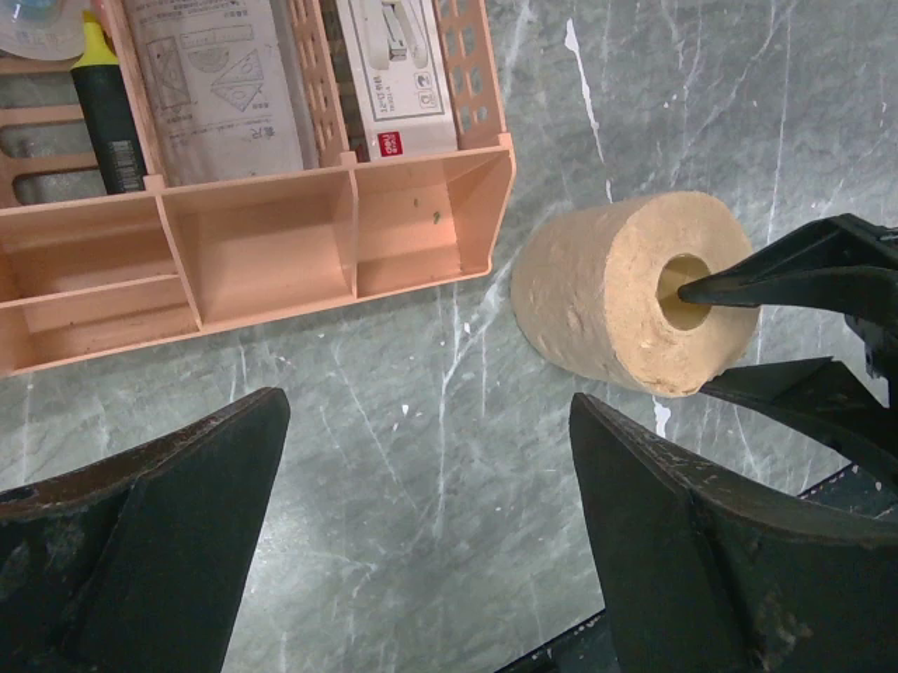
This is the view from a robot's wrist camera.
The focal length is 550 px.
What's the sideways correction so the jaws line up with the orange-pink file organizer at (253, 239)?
left 4.2 inches
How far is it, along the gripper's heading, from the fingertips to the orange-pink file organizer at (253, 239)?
5.7 inches
